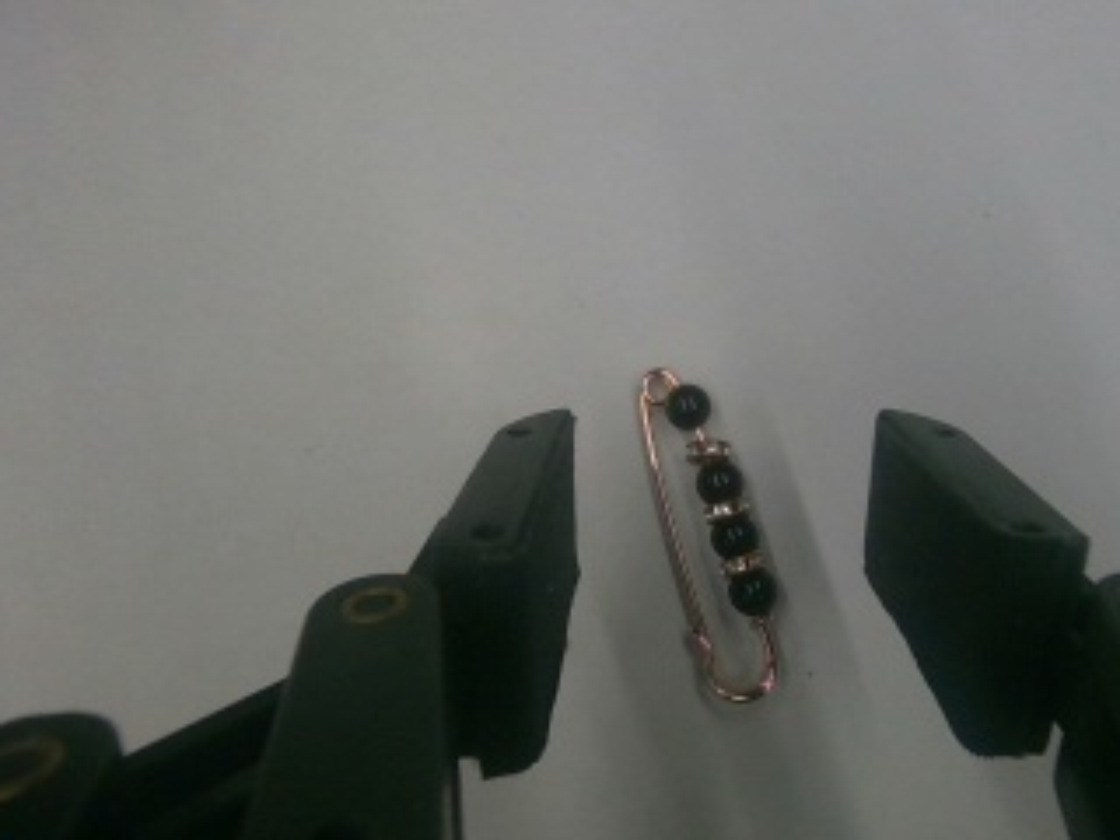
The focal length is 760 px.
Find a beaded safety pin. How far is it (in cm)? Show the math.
Position in the image: (673, 397)
Endpoints: (668, 369), (755, 697)
Size in the image = sqrt((755 - 668)^2 + (697 - 369)^2) = 339 px
Actual size ≈ 5.5 cm
Depth = focal length * actual size / size in the image = 760 * 5.5 / 339 = 12.3 cm
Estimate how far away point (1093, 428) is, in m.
0.129
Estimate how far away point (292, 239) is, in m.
0.139
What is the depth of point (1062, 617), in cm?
6.7
